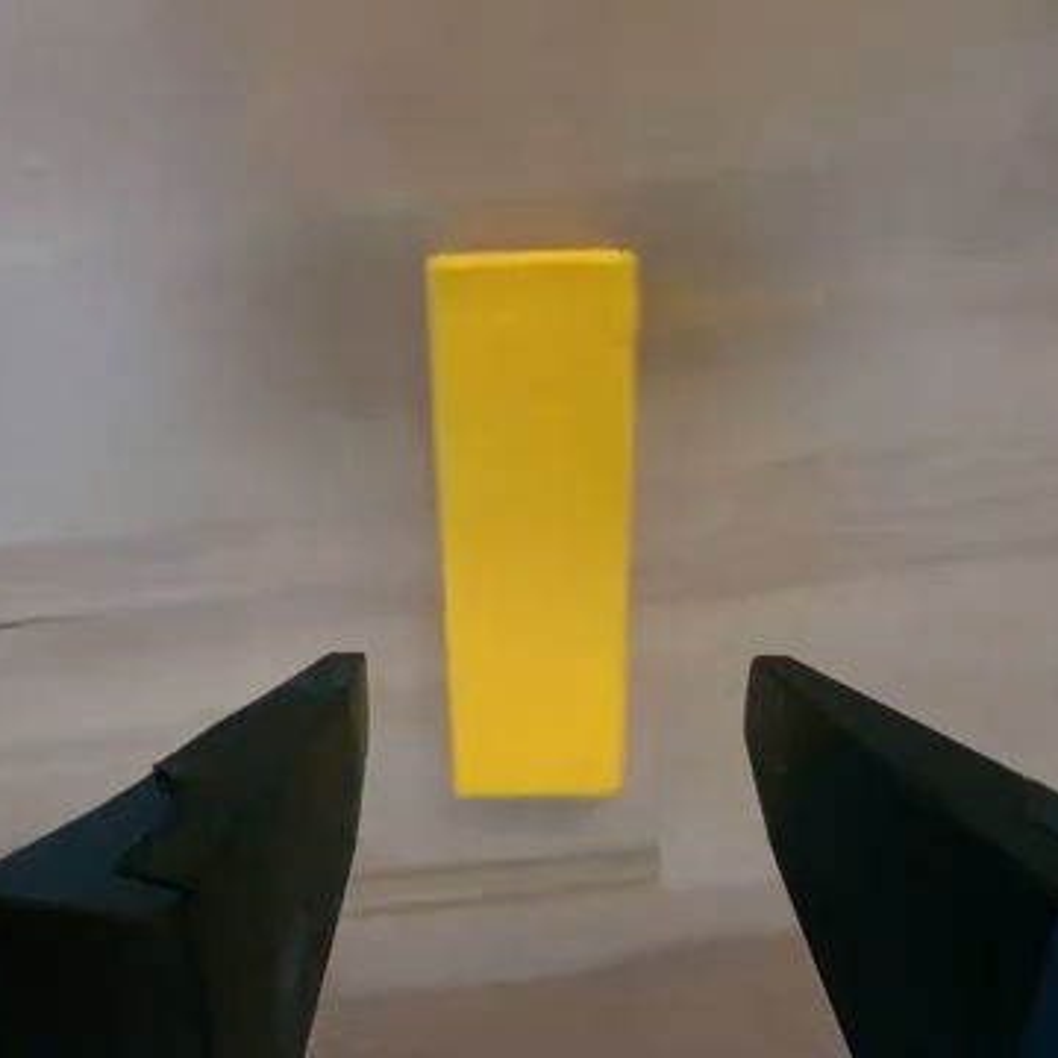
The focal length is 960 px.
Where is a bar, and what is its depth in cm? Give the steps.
Position in the image: (530, 515)
Opposite edges: (439, 523), (633, 523)
Apparent size = 633 - 439 = 194 px
Actual size ≈ 2.9 cm
Depth = focal length · actual size / apparent size = 960 · 2.9 / 194 = 14.4 cm
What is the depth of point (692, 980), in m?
0.197
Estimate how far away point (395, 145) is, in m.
0.136
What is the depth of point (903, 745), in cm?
8.3
